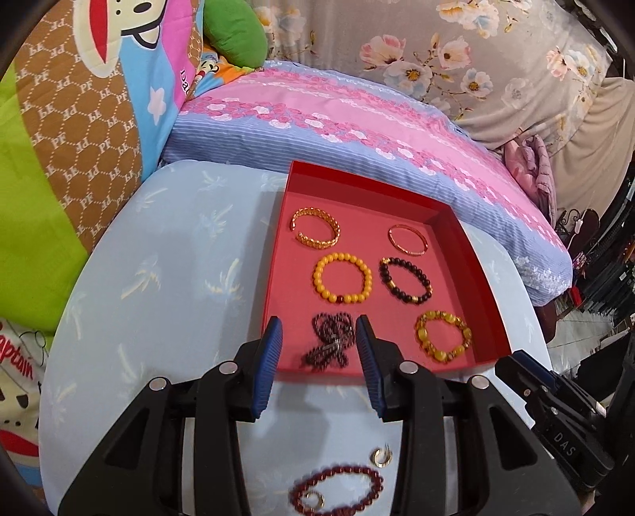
<question>distance camera the spot at (407, 103)
Measure in centimetres.</question>
<answer>83.2</answer>
<question>the depth at the red tray seen at (472, 278) in centimetres? It may not be in the frame, in which case answer N/A.</question>
<answer>26.0</answer>
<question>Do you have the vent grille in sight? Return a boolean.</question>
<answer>false</answer>
<question>need distance the spot at (327, 216) to the spot at (222, 238)
Measure in centimetres.</question>
<answer>12.6</answer>
